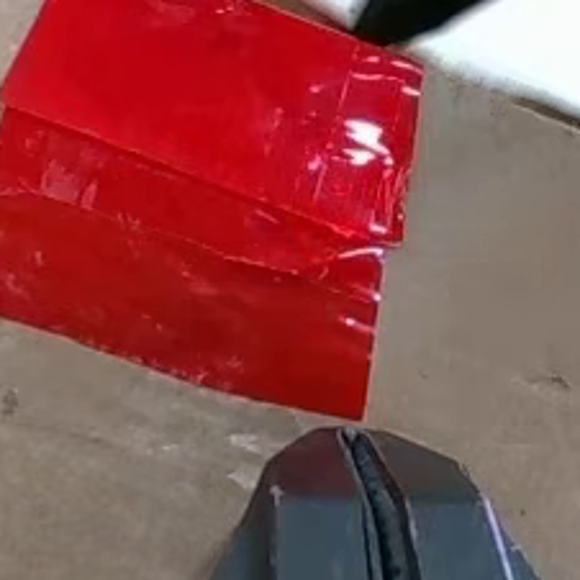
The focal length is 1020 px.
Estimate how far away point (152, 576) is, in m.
0.097
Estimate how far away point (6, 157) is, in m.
0.112
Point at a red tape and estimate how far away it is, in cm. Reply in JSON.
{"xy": [196, 173], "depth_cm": 11.9}
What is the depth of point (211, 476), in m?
0.105
